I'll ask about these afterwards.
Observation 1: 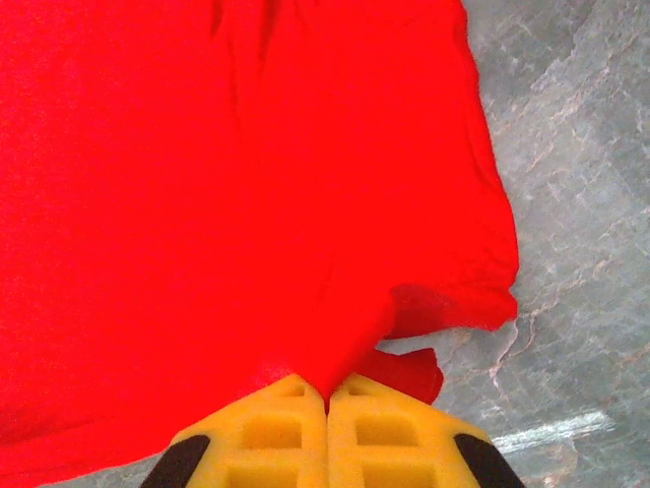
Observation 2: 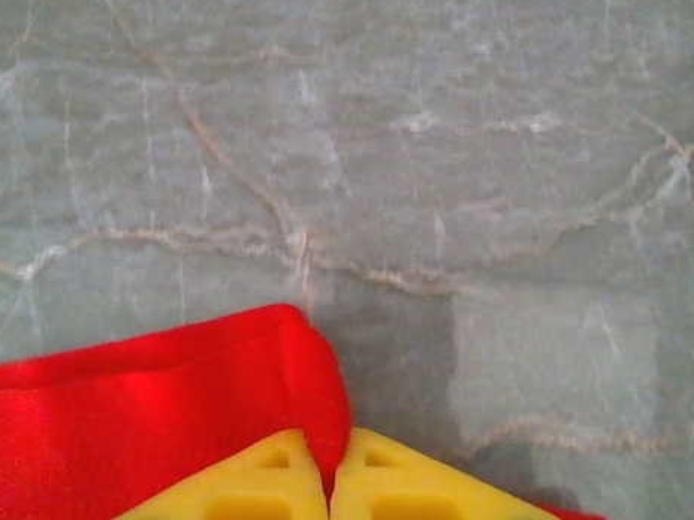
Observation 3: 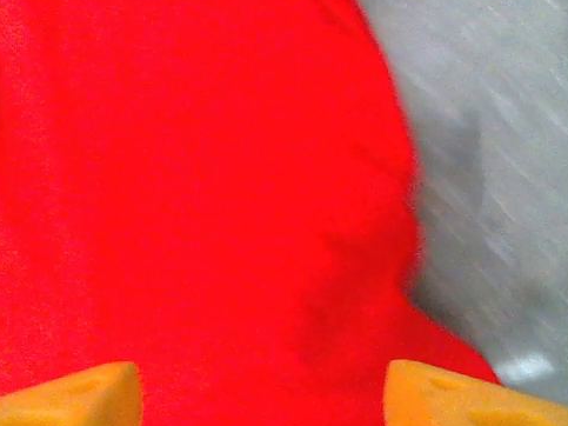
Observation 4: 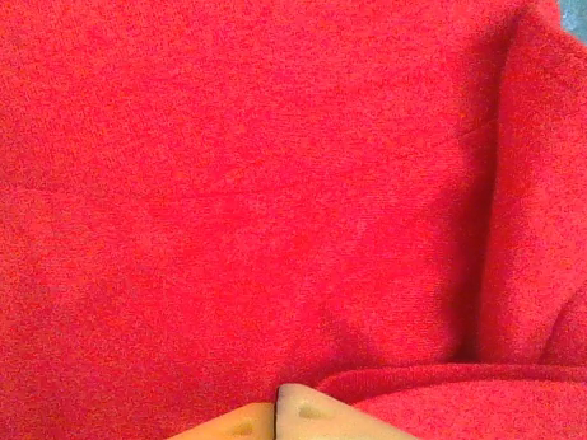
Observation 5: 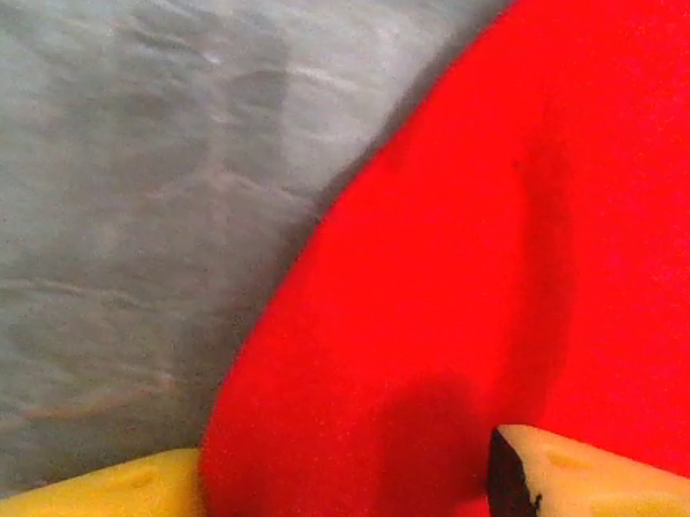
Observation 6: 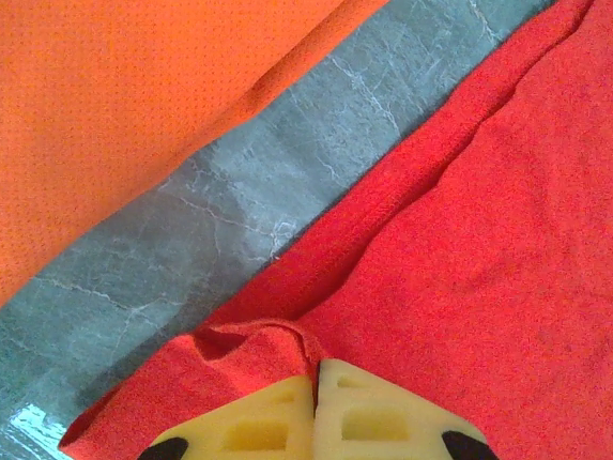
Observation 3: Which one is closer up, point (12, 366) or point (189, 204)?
Point (189, 204).
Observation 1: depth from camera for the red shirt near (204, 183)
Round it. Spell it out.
Twenty-seven centimetres.
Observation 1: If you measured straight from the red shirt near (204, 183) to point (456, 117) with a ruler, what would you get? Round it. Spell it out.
Seventeen centimetres.
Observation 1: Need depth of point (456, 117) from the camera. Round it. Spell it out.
Twenty-three centimetres.
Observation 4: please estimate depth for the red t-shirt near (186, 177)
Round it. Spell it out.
Eleven centimetres.
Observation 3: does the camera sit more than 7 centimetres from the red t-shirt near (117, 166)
Yes.
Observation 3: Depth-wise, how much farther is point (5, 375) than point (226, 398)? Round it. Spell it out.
Three centimetres.
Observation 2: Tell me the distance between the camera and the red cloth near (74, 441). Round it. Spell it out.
Ten centimetres.
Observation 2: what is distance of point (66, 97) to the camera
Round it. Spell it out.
Eleven centimetres.
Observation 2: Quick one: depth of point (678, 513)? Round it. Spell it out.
Ten centimetres.
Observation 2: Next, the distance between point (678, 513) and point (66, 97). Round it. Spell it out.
Thirteen centimetres.
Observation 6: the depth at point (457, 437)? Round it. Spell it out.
Six centimetres.
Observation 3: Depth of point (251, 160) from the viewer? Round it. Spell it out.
Sixteen centimetres.
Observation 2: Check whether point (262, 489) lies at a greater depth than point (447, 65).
No.
